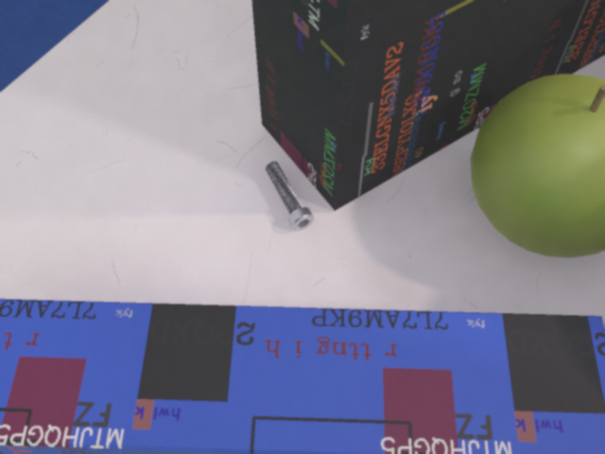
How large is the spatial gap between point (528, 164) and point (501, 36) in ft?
0.18

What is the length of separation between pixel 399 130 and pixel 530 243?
0.203 ft

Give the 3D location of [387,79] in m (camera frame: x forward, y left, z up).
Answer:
(0.230, -0.028, 0.048)

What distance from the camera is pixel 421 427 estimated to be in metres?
0.19

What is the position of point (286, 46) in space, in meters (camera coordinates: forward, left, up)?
(0.239, 0.005, 0.061)

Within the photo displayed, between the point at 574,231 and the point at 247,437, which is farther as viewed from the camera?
the point at 574,231

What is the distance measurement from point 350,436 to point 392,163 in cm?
11.9

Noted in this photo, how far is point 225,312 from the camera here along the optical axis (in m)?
0.21

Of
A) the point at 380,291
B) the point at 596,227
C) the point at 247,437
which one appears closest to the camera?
the point at 247,437

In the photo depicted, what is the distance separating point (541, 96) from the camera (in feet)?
0.77

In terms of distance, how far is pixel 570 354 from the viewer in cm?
20.6

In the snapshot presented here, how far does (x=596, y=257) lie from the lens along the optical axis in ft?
0.88

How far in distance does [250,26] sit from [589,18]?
14.8cm

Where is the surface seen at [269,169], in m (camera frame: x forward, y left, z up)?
(0.281, 0.013, 0.023)

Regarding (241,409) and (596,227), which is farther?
(596,227)

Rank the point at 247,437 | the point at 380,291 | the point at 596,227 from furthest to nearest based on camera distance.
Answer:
the point at 380,291
the point at 596,227
the point at 247,437

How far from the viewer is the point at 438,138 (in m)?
0.28

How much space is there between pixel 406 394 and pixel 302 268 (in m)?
0.08

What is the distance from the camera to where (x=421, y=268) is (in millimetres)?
265

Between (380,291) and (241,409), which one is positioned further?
(380,291)

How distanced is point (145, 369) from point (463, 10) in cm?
14.9

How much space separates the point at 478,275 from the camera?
263 mm

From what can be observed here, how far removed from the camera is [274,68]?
10.16 inches
